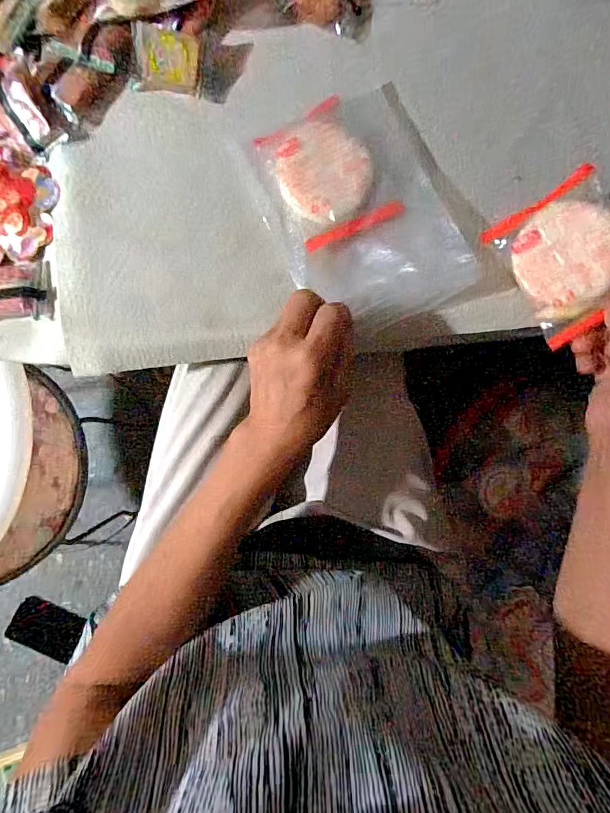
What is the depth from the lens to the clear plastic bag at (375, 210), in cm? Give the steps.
Edges: (325, 100), (435, 309)
Actual size across the line of sight ~ 19.3 cm
Size in pixels = sqrt((435 - 325)**2 + (309 - 100)**2) = 236 px
Focal length ~ 430 px
Depth = focal length * actual size / size in pixels = 430 * 19.3 / 236 = 35.2 cm
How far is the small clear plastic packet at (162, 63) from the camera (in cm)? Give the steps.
Edges: (156, 23), (156, 91)
Actual size across the line of sight ~ 5.5 cm
Size in pixels = 91 - 23 = 68 px
Depth = focal length * actual size / size in pixels = 430 * 5.5 / 68 = 34.8 cm
